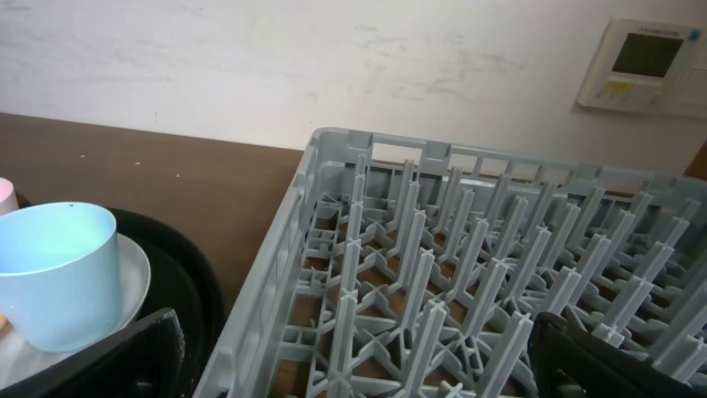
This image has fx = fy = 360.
**Should the camera swing right or left to bring the blue cup toward the centre of the view?**
Left

**To hold on to the part of the plate at pixel (25, 360) with a single half-width crop, which side should I cut away, right or left?**
Right

**Which side of the blue cup do I put my fingers on to slide it closer to the gripper, right or left, in the camera view?**
Left

